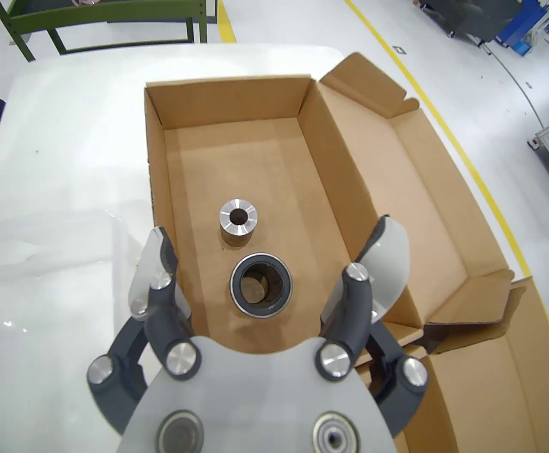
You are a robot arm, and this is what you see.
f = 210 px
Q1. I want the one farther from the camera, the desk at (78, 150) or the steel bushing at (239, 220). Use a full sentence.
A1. Of the desk at (78, 150) and the steel bushing at (239, 220), the more distant from the viewpoint is the desk.

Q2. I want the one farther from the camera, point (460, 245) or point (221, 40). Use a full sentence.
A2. Of point (460, 245) and point (221, 40), the more distant from the viewpoint is point (221, 40).

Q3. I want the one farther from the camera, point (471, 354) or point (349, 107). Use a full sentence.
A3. Of point (471, 354) and point (349, 107), the more distant from the viewpoint is point (349, 107).

